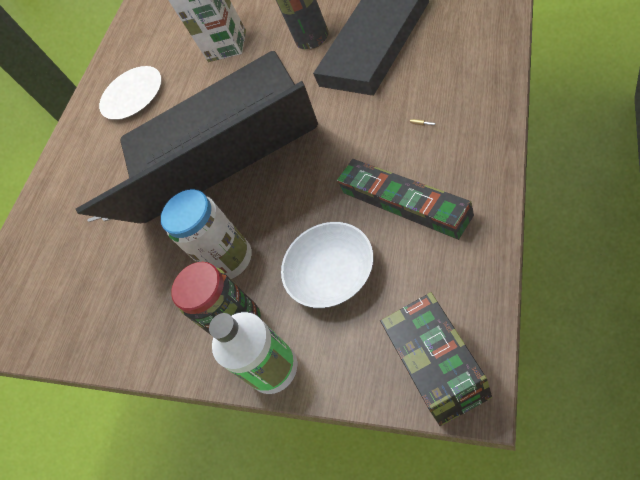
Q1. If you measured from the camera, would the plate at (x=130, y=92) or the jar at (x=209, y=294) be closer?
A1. The jar

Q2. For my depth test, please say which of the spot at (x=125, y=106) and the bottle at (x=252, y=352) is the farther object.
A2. The spot at (x=125, y=106)

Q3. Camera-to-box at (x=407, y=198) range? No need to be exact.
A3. 768 millimetres

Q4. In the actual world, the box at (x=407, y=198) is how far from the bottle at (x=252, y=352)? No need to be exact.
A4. 296 millimetres

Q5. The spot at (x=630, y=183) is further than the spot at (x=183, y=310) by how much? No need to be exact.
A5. 783 millimetres

